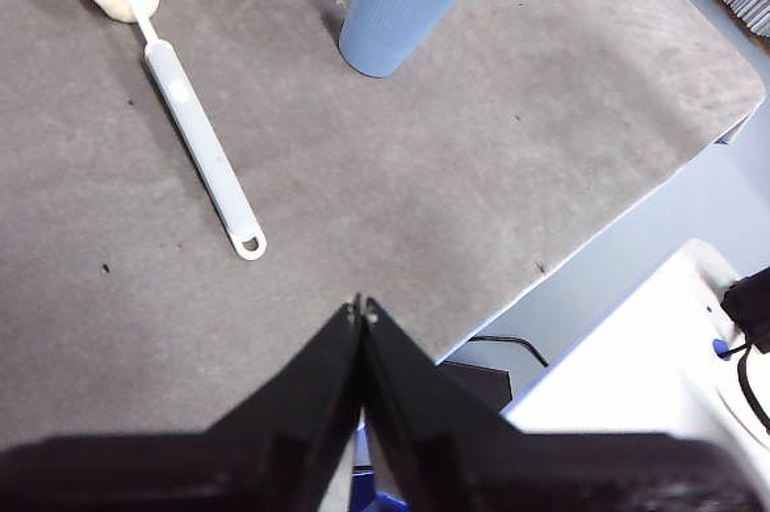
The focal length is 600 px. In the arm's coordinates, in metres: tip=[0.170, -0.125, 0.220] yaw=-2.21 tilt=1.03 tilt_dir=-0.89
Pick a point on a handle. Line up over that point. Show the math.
Handle: at (243, 230)
Going straight down, the gripper lands at: (197, 490)
Gap right in the image ≈ 0.004 m
Gap up in the image ≈ 0.146 m
Image right, in the arm's axes = (cos(yaw), sin(yaw)) = (cos(-2.21), sin(-2.21)) = (-0.597, -0.803)
Image up, in the arm's axes = (-sin(yaw), cos(yaw)) = (0.803, -0.597)
Move = gap right × image right + gap up × image up = 0.004 × (-0.597, -0.803) + 0.146 × (0.803, -0.597) = (0.115, -0.090) m
Goal = tip + move = (0.170, -0.125) + (0.115, -0.090) = (0.285, -0.215) m
Length of the move = √(0.115² + (-0.090)²) = 0.146 m
Lined up to begin with (within 0.02 m)? 0.146 ≥ 0.02, so no
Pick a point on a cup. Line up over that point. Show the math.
Cup: at (386, 7)
Going straight down, the gripper lands at: (197, 490)
Gap right in the image ≈ 0.073 m
Gap up in the image ≈ 0.308 m
Image right, in the arm's axes = (cos(yaw), sin(yaw)) = (cos(-2.21), sin(-2.21)) = (-0.597, -0.803)
Image up, in the arm's axes = (-sin(yaw), cos(yaw)) = (0.803, -0.597)
Move = gap right × image right + gap up × image up = 0.073 × (-0.597, -0.803) + 0.308 × (0.803, -0.597) = (0.204, -0.242) m
Goal = tip + move = (0.170, -0.125) + (0.204, -0.242) = (0.374, -0.367) m
Length of the move = √(0.204² + (-0.242)²) = 0.317 m
Lined up to begin with (within 0.02 m)? 0.317 ≥ 0.02, so no
